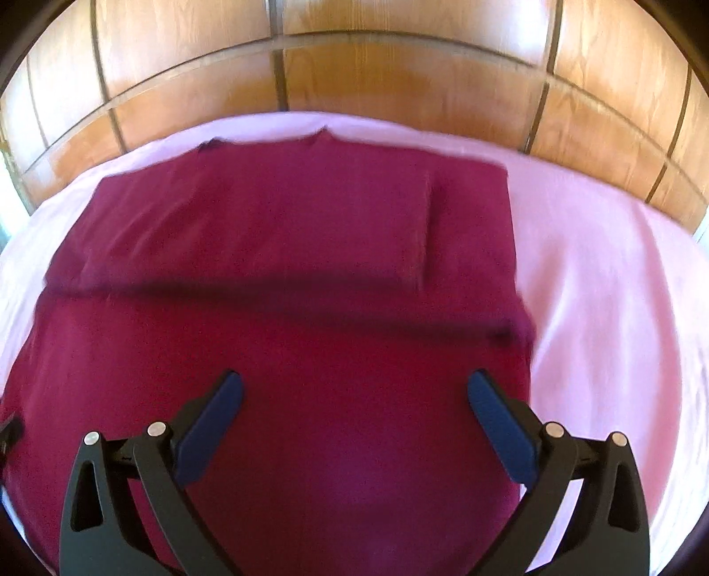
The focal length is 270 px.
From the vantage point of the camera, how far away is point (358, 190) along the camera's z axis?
16.4cm

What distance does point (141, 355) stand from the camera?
113mm

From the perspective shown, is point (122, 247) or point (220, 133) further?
point (220, 133)

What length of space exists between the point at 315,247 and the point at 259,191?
0.223 ft

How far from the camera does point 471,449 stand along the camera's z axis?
0.09 meters

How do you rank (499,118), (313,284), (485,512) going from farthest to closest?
(499,118), (313,284), (485,512)

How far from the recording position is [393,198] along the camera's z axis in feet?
0.52

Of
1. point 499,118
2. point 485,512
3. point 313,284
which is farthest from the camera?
point 499,118

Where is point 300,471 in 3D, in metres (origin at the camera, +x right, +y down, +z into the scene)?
(-0.020, 0.067, 0.089)

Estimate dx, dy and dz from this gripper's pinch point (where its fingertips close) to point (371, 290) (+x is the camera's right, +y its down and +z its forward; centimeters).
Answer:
(0.8, -4.0, 0.1)

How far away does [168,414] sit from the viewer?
0.319 feet

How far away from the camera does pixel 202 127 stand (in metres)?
0.33

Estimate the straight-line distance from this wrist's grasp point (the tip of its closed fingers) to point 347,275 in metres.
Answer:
0.05

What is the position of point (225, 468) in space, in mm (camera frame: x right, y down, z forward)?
(-52, 70, 88)

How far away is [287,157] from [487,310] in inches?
6.97

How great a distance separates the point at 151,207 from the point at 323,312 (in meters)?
0.18

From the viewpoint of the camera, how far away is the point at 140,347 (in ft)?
0.38

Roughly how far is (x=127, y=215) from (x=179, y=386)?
0.586 ft

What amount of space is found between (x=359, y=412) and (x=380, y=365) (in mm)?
22

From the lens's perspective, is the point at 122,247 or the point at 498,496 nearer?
the point at 498,496

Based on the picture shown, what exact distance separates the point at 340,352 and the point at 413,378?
1.31 inches

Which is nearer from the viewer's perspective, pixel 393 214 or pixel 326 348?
pixel 326 348

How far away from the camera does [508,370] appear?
0.362ft

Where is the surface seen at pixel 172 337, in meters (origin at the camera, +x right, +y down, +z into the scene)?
(-0.094, 0.021, 0.120)

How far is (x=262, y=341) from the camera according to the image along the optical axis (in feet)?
0.39

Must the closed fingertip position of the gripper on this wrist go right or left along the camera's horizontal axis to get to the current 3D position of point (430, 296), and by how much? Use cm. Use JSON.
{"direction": "right", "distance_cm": 3.6}

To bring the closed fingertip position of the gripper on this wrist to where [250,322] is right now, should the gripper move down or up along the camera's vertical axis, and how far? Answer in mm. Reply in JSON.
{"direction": "up", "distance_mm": 24}
